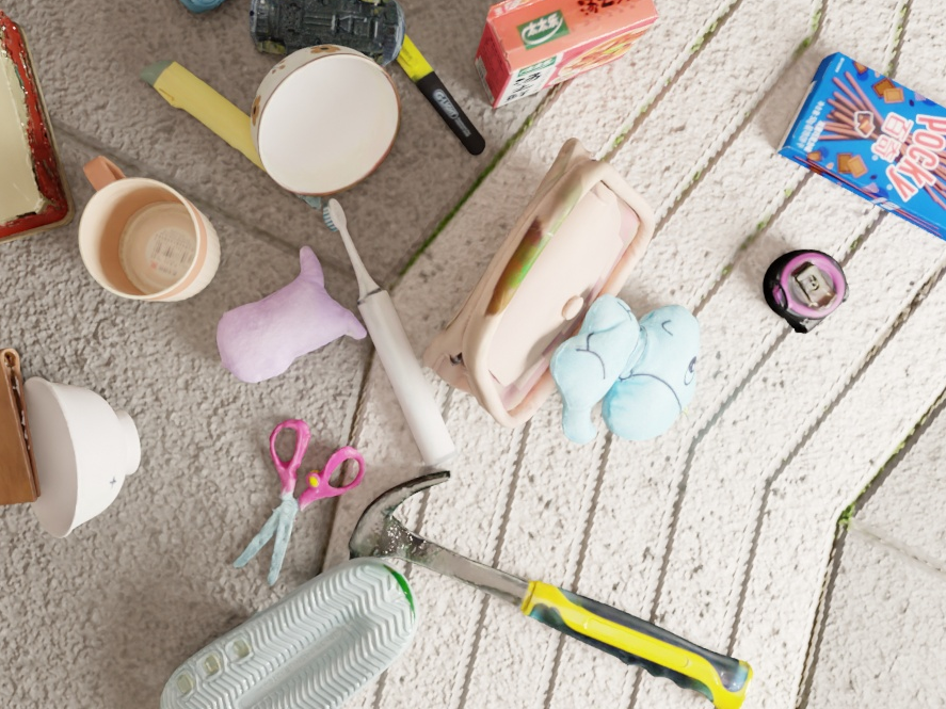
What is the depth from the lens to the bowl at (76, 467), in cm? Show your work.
Opposite edges: (61, 384), (61, 538)
True size parallel to the image plane: about 11.4 cm
Apparent size = 538 - 384 = 154 px
Focal length: about 980 px
Depth = focal length * true size / apparent size = 980 * 11.4 / 154 = 72.5 cm
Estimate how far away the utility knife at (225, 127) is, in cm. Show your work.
Opposite edges: (143, 71), (324, 202)
True size parallel to the image plane: about 17.4 cm
Apparent size = sqrt((324 - 143)^2 + (202 - 71)^2) = 223 px
Depth = focal length * true size / apparent size = 980 * 17.4 / 223 = 76.5 cm
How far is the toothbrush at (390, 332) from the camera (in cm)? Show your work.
Opposite edges: (329, 199), (444, 463)
True size parallel to the image plane: about 22.2 cm
Apparent size = sqrt((444 - 329)^2 + (463 - 199)^2) = 288 px
Depth = focal length * true size / apparent size = 980 * 22.2 / 288 = 75.5 cm
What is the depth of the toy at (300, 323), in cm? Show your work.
Opposite edges: (222, 366), (328, 294)
True size parallel to the image plane: about 9.8 cm
Apparent size = sqrt((328 - 222)^2 + (366 - 294)^2) = 128 px
Depth = focal length * true size / apparent size = 980 * 9.8 / 128 = 75.0 cm
